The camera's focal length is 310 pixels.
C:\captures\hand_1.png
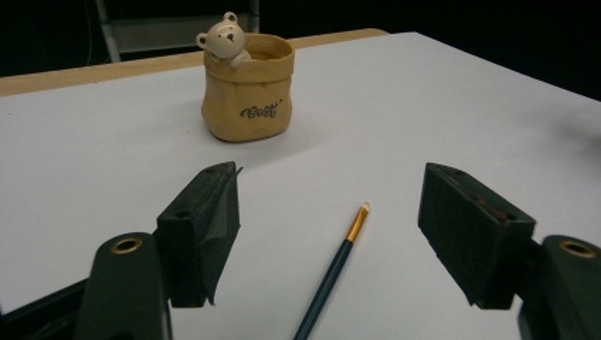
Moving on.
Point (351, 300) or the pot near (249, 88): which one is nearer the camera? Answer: point (351, 300)
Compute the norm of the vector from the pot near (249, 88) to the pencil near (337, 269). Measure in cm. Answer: 15.7
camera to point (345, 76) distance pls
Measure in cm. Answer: 42.9
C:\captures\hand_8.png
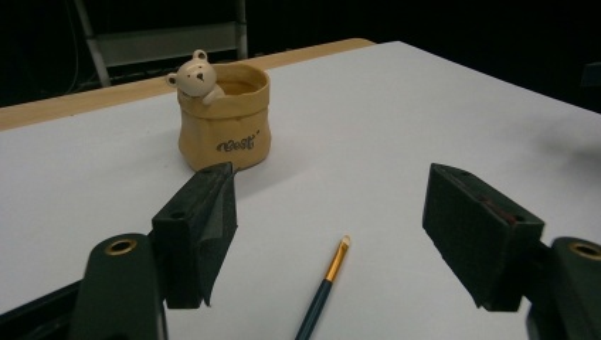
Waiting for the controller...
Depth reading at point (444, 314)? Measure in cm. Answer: 19.8
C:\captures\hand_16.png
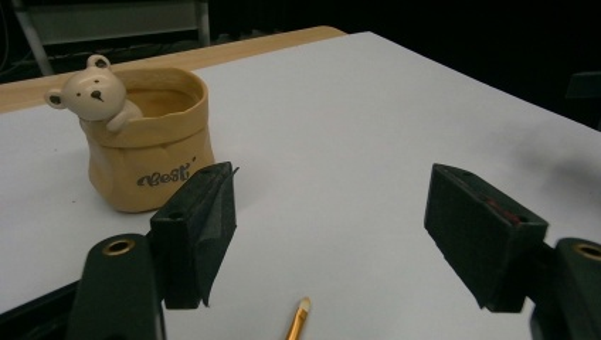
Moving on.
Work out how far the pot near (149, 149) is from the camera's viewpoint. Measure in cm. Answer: 18.6
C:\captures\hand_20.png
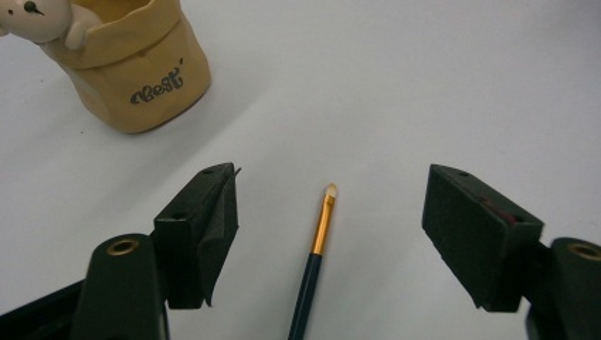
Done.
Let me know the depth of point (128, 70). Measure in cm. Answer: 16.6
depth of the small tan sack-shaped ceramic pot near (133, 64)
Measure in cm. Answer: 16.5
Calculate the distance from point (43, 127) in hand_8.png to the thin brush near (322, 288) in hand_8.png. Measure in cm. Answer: 33.0
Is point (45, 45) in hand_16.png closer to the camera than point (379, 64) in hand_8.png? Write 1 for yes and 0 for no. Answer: 0
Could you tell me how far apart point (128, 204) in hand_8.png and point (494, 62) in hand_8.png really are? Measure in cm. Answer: 91.2
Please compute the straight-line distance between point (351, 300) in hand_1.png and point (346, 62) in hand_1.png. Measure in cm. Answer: 37.9
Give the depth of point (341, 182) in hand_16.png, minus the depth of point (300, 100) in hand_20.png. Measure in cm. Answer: 5.5
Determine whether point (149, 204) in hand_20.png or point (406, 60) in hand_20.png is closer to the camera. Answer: point (149, 204) in hand_20.png
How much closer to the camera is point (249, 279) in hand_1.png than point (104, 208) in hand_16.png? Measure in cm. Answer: 3.5
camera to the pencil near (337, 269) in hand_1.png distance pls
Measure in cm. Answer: 19.0
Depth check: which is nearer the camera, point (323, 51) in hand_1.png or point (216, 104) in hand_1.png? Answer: point (216, 104) in hand_1.png
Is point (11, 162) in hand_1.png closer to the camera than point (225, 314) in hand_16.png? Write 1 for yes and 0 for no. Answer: 0
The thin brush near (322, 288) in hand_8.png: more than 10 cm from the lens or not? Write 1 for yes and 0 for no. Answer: 1
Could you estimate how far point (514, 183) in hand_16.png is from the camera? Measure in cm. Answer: 30.6
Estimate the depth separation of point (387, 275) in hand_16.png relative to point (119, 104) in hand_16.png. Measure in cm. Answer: 4.7
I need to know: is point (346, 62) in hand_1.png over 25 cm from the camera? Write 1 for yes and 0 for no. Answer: 1
